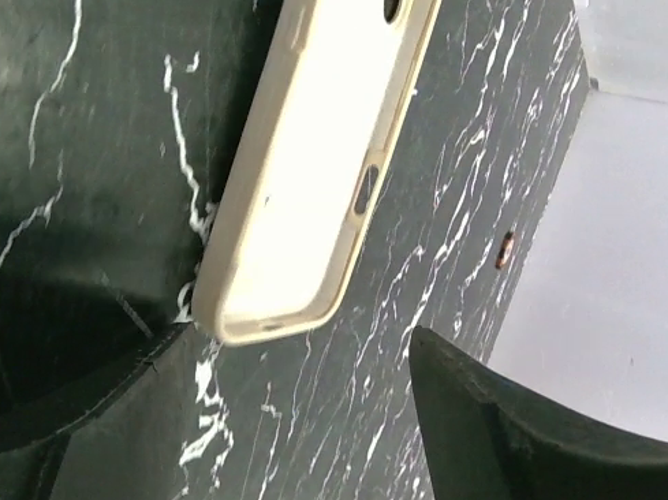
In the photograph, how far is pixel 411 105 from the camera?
234 mm

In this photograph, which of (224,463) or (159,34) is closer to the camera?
(159,34)

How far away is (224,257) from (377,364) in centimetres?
19.2

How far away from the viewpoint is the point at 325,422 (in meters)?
0.274

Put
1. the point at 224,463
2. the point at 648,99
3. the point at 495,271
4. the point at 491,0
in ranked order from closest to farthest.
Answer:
the point at 224,463
the point at 491,0
the point at 495,271
the point at 648,99

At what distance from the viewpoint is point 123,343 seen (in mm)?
133

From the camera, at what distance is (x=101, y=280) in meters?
0.120

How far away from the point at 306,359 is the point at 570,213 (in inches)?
22.29

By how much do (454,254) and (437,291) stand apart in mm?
28

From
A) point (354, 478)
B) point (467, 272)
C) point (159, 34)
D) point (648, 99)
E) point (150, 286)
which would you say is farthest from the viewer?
point (648, 99)

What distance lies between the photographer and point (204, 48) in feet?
0.409

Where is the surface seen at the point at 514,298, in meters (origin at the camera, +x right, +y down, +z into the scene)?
(0.238, 0.065, 0.716)

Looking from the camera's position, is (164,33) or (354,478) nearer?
(164,33)

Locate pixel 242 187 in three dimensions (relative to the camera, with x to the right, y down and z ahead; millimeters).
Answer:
(-24, -16, 140)

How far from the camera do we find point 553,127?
542 mm

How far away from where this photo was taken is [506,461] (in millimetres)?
79

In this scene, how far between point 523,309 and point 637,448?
0.680 meters

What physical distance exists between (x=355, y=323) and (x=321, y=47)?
143 mm

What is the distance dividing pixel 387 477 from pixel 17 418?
1.351 ft

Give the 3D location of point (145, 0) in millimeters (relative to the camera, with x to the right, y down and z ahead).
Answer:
(-38, -50, 108)

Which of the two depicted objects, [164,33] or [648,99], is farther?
[648,99]

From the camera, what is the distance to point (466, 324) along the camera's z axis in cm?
49.8

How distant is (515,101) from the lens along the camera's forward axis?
38.0 centimetres
